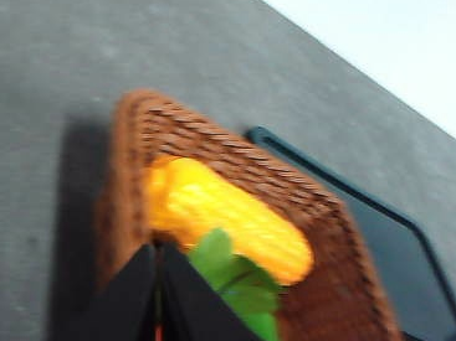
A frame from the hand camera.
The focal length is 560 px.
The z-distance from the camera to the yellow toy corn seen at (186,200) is 289 millimetres.
